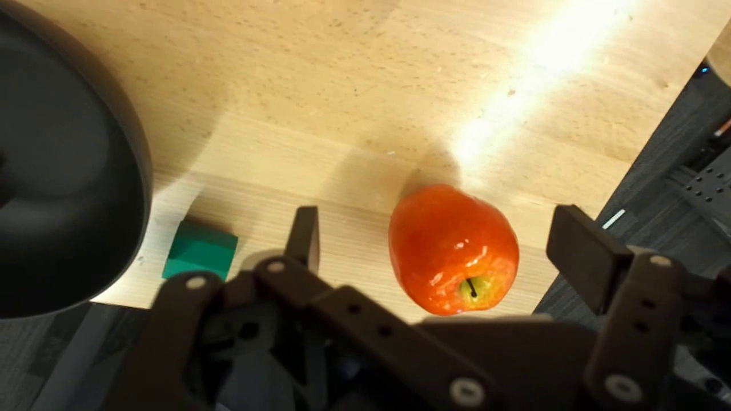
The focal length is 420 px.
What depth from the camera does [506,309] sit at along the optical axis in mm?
373

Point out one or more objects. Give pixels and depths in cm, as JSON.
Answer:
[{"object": "bowl", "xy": [68, 171], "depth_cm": 25.3}, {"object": "apple", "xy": [454, 251], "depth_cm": 23.1}]

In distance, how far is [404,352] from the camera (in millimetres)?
75

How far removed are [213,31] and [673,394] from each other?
245mm

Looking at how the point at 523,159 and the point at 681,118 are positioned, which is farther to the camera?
the point at 681,118

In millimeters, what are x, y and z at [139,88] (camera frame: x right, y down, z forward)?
(-129, -68, 239)

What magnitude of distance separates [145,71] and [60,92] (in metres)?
0.048

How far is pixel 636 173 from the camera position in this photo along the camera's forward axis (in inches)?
56.91

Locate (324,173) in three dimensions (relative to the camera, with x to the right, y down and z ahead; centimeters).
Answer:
(-2.9, -2.3, 28.1)

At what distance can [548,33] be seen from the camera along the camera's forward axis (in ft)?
0.836

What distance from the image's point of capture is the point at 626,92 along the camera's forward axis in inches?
11.10

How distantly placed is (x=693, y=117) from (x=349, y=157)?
1547mm

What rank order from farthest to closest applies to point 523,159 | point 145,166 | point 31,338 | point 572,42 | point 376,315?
point 31,338 → point 523,159 → point 572,42 → point 145,166 → point 376,315

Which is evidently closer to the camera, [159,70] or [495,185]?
[159,70]

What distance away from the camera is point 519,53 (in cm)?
25.9

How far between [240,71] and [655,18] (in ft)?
0.834

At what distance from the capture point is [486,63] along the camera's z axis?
0.849 ft

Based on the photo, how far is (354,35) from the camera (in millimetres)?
240
